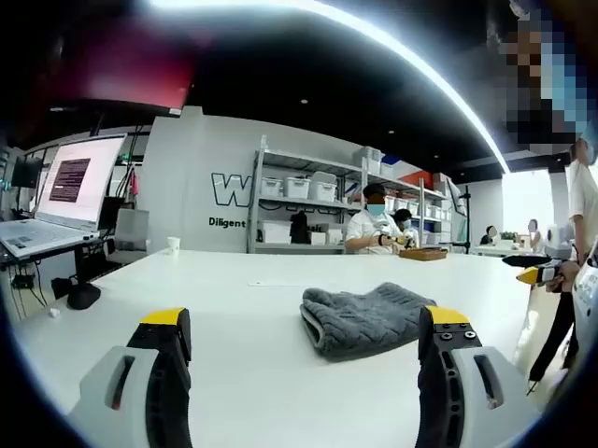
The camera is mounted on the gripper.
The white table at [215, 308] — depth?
0.36 m.
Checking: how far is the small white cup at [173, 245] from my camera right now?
0.80 m.
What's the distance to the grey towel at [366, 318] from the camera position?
0.28 m.
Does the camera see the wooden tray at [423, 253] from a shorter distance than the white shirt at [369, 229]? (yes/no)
Yes.
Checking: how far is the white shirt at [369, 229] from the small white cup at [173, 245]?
1.51 m.
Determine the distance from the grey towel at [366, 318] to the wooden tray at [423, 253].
1.12 m.
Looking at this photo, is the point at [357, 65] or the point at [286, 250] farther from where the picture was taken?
The point at [286, 250].
